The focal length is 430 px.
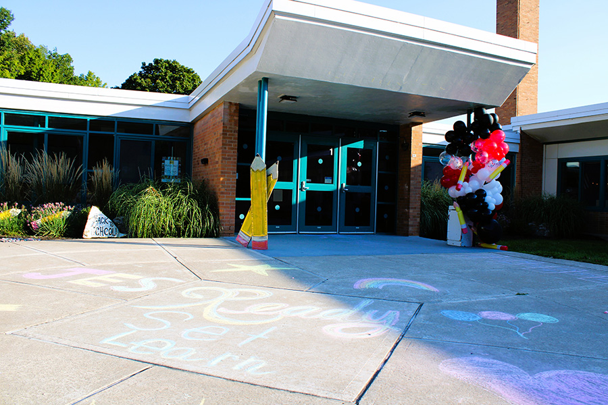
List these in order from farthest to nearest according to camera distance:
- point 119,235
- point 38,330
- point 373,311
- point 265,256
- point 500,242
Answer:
point 500,242 → point 119,235 → point 265,256 → point 373,311 → point 38,330

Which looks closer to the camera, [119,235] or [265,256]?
[265,256]

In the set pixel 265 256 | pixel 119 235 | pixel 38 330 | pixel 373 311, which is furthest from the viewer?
pixel 119 235

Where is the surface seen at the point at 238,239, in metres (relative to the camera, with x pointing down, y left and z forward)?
(0.70, 1.23, 7.93)

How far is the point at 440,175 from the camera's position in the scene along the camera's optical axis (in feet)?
44.2

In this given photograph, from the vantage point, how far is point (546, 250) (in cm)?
900

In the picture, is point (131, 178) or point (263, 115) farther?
point (131, 178)

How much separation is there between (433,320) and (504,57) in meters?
6.14

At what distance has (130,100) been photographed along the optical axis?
1074 centimetres

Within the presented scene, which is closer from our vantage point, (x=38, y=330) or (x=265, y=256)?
(x=38, y=330)

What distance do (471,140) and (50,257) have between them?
24.8 ft

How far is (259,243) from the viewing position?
23.6 ft

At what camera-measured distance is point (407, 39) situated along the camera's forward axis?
7.02 meters

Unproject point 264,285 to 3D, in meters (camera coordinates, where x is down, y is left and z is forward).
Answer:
(0.90, 0.43, 4.62)

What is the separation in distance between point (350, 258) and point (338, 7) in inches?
150

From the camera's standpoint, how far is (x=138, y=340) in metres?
2.85

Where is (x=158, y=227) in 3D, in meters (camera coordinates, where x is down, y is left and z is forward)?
(0.50, 2.94, 8.60)

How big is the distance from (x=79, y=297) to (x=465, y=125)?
740 cm

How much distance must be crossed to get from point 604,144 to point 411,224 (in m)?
7.65

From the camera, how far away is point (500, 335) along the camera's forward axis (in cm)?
320

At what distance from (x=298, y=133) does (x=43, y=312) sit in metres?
7.42

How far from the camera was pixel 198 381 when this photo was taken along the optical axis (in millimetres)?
2293

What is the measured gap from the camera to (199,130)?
35.3ft
